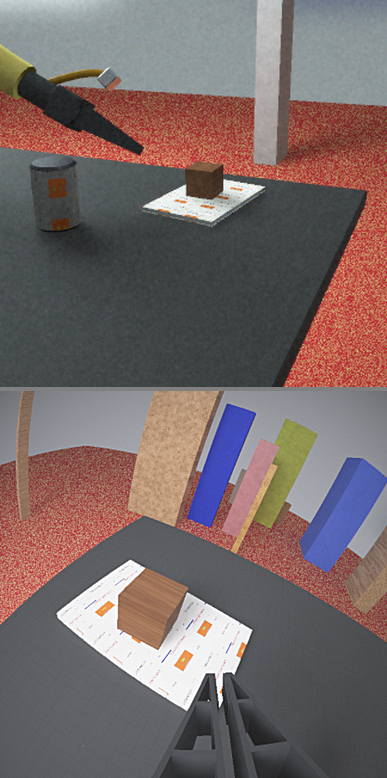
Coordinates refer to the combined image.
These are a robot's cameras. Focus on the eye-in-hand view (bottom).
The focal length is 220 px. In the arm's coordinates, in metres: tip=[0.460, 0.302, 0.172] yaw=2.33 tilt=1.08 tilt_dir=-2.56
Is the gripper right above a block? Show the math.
Block: at (150, 607)
Spot straight below the gripper: (179, 722)
Offset right in the image ≈ -0.045 m
Offset up in the image ≈ 0.085 m
Image right, in the arm's axes = (cos(yaw), sin(yaw)) = (cos(2.33), sin(2.33)) = (-0.688, 0.725)
Image up, in the arm's axes = (-sin(yaw), cos(yaw)) = (-0.725, -0.688)
Move = offset right · image right + offset up · image up = -0.045 · (-0.688, 0.725) + 0.085 · (-0.725, -0.688) = (-0.031, -0.091) m
Target = tip + move = (0.460, 0.302) + (-0.031, -0.091) = (0.429, 0.211) m
Length of the move = √((-0.031)² + (-0.091)²) = 0.096 m
Lined up (within 0.02 m)? 0.096 ≥ 0.02, so no
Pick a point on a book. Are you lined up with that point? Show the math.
Book: at (178, 654)
Spot straight below the gripper: (179, 722)
Offset right in the image ≈ -0.005 m
Offset up in the image ≈ 0.075 m
Image right, in the arm's axes = (cos(yaw), sin(yaw)) = (cos(2.33), sin(2.33)) = (-0.688, 0.725)
Image up, in the arm's axes = (-sin(yaw), cos(yaw)) = (-0.725, -0.688)
Move = offset right · image right + offset up · image up = -0.005 · (-0.688, 0.725) + 0.075 · (-0.725, -0.688) = (-0.051, -0.055) m
Target = tip + move = (0.460, 0.302) + (-0.051, -0.055) = (0.409, 0.247) m
Length of the move = √((-0.051)² + (-0.055)²) = 0.075 m
Lined up (within 0.02 m)? 0.075 ≥ 0.02, so no
